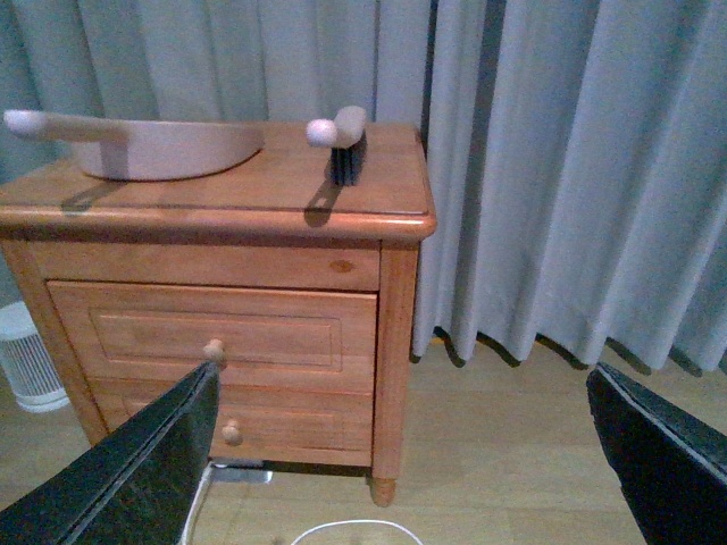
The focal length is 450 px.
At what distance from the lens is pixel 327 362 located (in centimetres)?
53.5

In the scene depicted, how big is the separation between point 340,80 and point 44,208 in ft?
1.605

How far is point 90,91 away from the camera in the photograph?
29.73 inches

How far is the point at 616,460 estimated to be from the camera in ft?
0.298

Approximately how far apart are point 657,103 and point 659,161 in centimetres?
8.9

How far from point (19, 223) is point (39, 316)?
12.7 cm

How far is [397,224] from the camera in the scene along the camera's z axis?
1.379 feet

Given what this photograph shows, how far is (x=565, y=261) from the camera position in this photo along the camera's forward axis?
89.2 cm

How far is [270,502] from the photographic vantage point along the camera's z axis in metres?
0.694

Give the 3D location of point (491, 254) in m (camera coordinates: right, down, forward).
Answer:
(0.253, -0.044, 0.895)

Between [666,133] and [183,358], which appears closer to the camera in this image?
[183,358]

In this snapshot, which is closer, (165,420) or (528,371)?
(165,420)

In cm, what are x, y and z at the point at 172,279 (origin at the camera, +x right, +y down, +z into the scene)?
(-20.4, 0.3, 48.1)

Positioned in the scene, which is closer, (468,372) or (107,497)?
(107,497)

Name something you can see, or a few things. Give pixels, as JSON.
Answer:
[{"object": "white cable", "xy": [357, 522]}]

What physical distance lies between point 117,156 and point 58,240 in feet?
0.348

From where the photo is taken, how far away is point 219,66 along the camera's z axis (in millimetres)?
737

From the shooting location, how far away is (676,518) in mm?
76
